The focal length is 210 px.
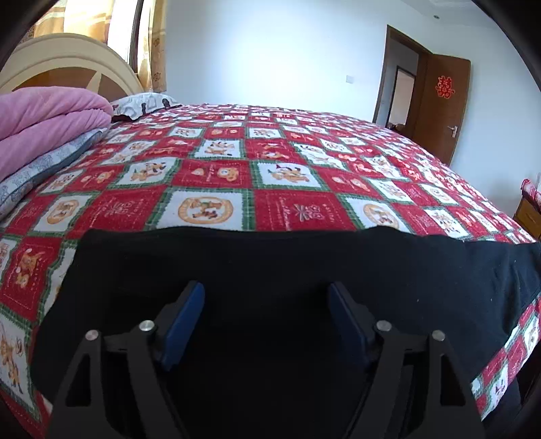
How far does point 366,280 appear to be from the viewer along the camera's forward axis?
0.372 feet

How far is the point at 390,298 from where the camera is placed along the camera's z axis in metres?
0.105

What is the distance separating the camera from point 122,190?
206 mm

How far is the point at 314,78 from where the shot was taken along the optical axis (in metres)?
1.802

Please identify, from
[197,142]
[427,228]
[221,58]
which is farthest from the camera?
[221,58]

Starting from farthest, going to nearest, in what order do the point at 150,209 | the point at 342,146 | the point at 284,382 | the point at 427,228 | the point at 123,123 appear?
the point at 123,123 > the point at 342,146 > the point at 427,228 > the point at 150,209 > the point at 284,382

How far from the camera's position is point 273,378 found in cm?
7.9

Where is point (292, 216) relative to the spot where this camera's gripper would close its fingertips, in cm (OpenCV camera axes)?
(2.7, -4.8, 6.3)

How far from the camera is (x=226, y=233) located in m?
0.132

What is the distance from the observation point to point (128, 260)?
0.348 feet

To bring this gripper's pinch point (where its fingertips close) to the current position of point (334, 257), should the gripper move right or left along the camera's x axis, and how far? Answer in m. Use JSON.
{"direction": "right", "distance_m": 0.044}

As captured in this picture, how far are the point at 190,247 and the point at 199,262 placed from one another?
13mm

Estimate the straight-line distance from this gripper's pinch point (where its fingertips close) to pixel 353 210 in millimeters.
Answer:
143

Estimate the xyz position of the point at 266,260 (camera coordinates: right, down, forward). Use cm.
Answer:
(0.1, 1.7, 11.9)

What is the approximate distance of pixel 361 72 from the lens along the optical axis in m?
1.721

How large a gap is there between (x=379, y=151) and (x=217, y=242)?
580 mm

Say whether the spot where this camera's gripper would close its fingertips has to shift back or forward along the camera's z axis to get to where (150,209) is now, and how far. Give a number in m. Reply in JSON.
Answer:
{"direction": "forward", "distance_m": 0.050}

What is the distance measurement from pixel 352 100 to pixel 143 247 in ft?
8.823

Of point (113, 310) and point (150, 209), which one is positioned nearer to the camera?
point (113, 310)

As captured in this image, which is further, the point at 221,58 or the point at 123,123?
the point at 221,58

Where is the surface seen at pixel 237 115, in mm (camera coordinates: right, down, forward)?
(-107, -458, 728)

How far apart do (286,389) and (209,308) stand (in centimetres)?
5.6

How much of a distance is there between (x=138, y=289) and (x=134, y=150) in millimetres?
372

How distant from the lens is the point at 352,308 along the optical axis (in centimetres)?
7.7

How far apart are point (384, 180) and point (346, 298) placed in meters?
0.347

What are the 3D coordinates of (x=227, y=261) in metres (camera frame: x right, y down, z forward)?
(-0.021, 0.018, 0.116)

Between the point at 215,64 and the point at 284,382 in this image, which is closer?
the point at 284,382
